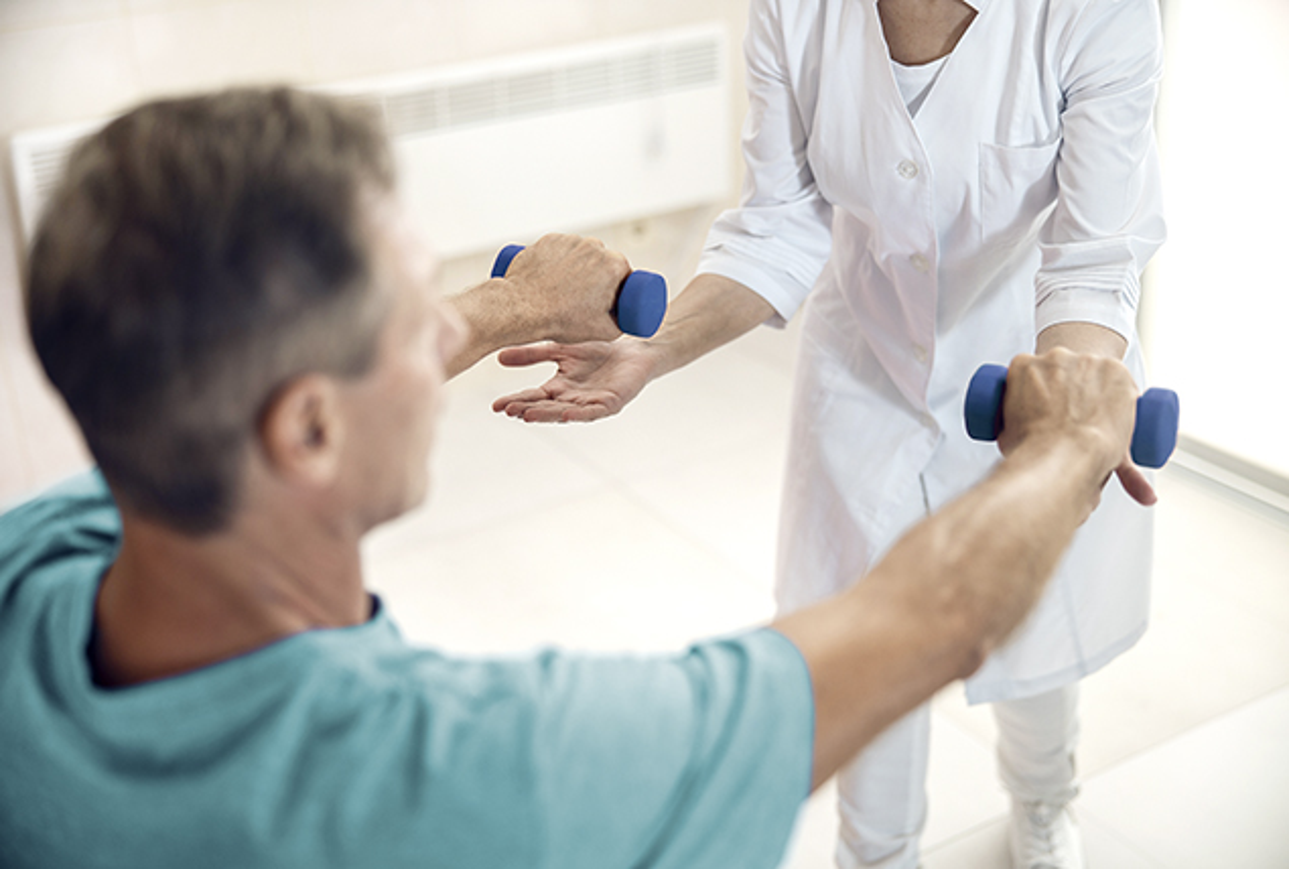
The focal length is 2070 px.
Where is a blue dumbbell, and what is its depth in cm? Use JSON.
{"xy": [1143, 433], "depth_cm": 166.1}
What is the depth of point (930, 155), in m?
1.993
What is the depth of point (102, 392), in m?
1.308
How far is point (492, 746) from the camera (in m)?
1.315
